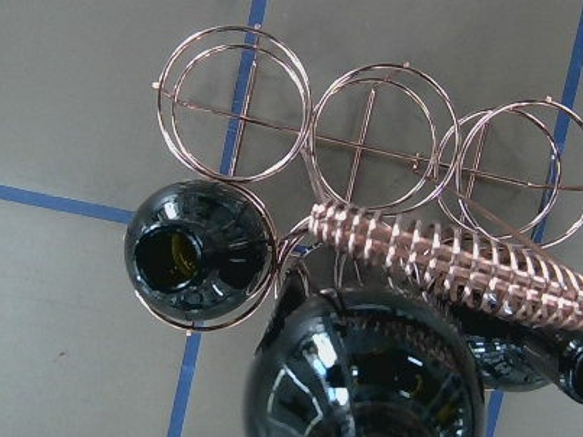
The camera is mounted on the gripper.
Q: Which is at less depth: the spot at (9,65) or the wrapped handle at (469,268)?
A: The wrapped handle at (469,268).
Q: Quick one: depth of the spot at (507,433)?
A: Approximately 20.2 in.
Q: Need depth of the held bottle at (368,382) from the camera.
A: Approximately 6.7 in.
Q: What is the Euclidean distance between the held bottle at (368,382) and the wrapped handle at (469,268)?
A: Approximately 1.6 in.
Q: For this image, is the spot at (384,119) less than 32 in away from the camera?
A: Yes.
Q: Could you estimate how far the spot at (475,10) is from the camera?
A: Approximately 19.0 in.
